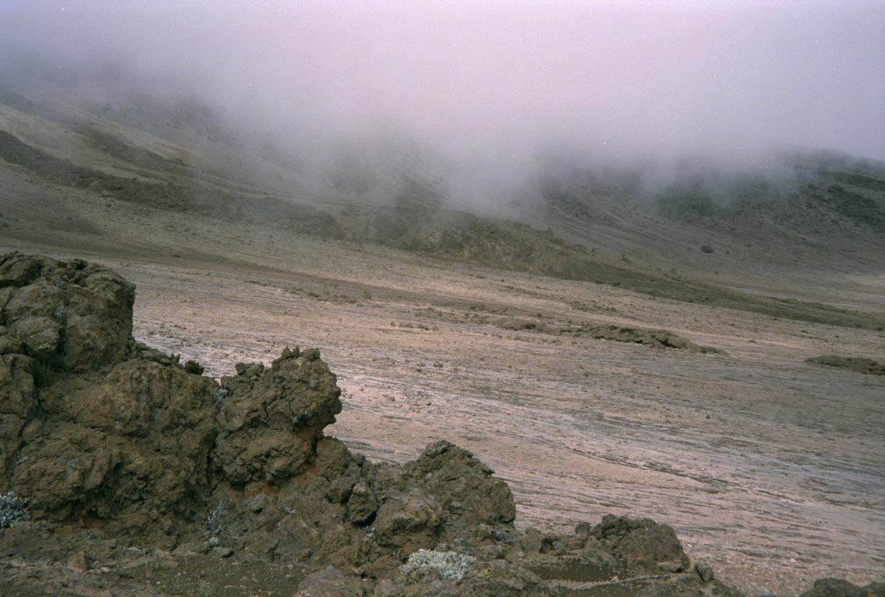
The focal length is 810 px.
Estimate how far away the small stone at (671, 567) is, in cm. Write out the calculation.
Edge pixels: (657, 568), (685, 565)
Real span: about 18.7 cm
Span in the image = sqrt((685 - 657)^2 + (568 - 565)^2) = 28 px
Distance = focal length * real span / span in the image = 810 * 18.7 / 28 = 541.0 cm
